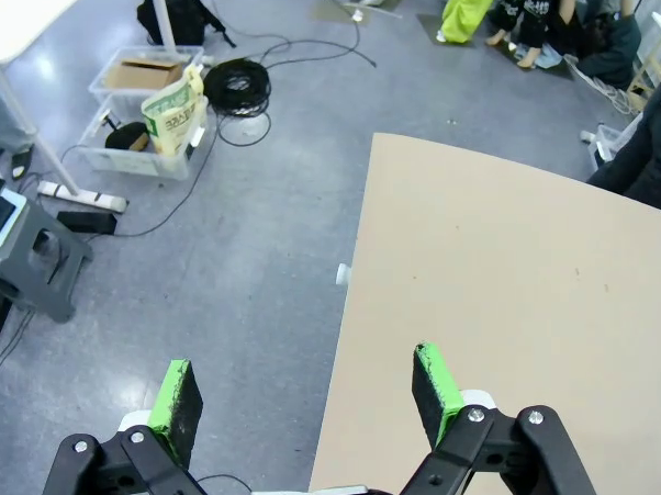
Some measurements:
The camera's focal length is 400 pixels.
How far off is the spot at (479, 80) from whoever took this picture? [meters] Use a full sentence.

The depth of the spot at (479, 80) is 2.02 m.

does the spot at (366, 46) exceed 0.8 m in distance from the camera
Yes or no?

Yes

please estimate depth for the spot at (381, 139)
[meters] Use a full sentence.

Measured from the camera, the spot at (381, 139) is 0.57 m away.

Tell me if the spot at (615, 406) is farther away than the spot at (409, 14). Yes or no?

No

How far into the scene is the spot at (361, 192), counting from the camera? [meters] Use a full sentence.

In this image, the depth of the spot at (361, 192) is roughly 1.63 m.

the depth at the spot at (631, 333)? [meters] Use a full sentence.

The depth of the spot at (631, 333) is 0.45 m.

